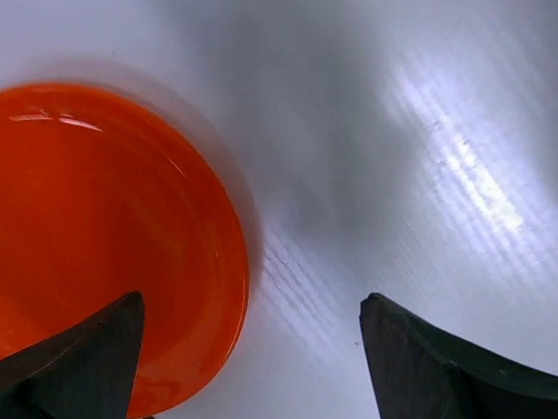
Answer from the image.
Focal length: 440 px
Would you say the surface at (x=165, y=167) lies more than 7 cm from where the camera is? Yes.
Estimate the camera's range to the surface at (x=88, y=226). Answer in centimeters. Depth: 17.4 cm.
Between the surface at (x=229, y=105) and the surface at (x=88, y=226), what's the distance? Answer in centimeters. ~7.5 cm
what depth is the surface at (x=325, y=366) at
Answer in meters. The surface at (x=325, y=366) sits about 0.186 m away.
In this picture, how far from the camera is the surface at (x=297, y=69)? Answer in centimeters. Roughly 15.4 cm.
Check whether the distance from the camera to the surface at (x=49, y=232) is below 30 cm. Yes.
